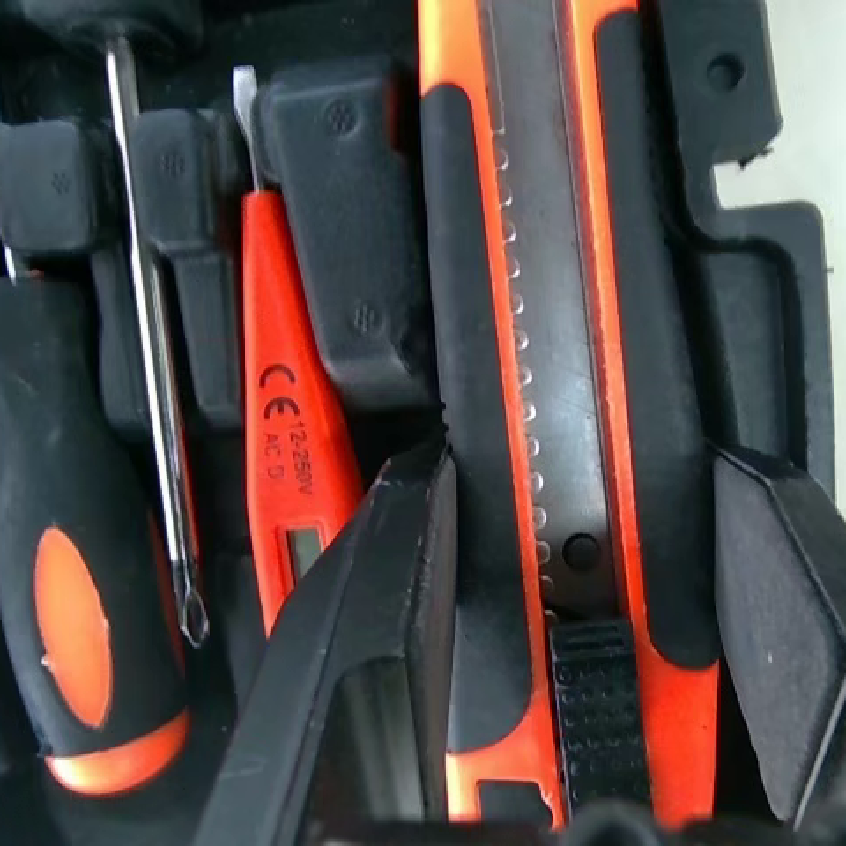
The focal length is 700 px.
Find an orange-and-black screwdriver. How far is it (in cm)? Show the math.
Position in the image: (67, 584)
Edges: (19, 256), (121, 791)
Apparent span = sqrt((121 - 19)^2 + (791 - 256)^2) = 545 px
True span: about 8.3 cm
Distance from the camera = focal length * true span / apparent span = 700 * 8.3 / 545 = 10.7 cm
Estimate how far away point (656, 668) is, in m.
0.087
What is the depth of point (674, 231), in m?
0.096
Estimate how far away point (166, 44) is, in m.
0.106
